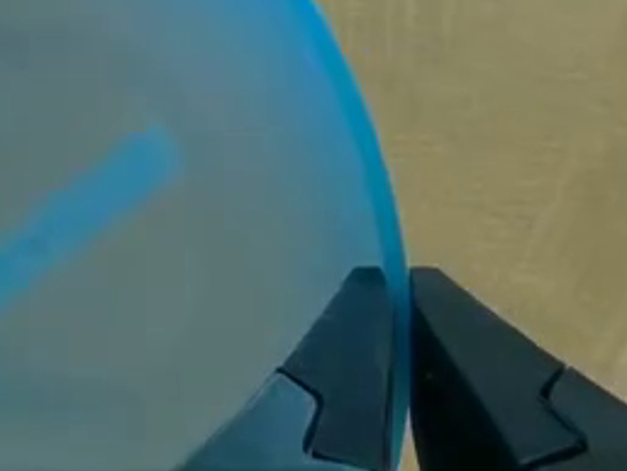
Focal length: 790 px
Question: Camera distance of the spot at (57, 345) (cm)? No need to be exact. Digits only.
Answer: 16

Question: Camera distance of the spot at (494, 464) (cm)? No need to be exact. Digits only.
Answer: 7

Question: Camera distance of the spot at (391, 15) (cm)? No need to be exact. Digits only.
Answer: 21

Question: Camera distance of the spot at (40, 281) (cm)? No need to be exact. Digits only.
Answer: 16

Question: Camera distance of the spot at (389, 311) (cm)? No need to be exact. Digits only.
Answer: 9

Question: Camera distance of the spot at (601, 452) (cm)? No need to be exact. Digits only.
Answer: 6

